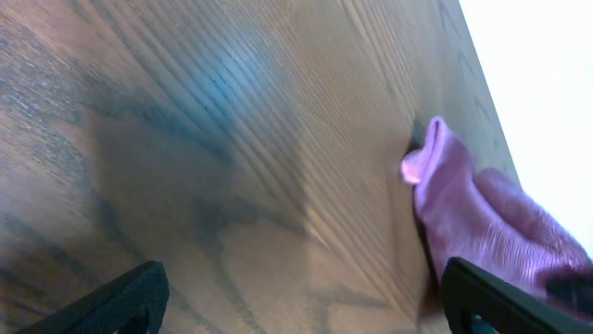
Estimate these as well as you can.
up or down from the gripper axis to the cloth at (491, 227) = down
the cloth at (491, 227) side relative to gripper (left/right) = right
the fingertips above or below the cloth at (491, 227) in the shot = below
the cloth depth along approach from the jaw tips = 13 cm
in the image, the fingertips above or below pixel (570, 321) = above
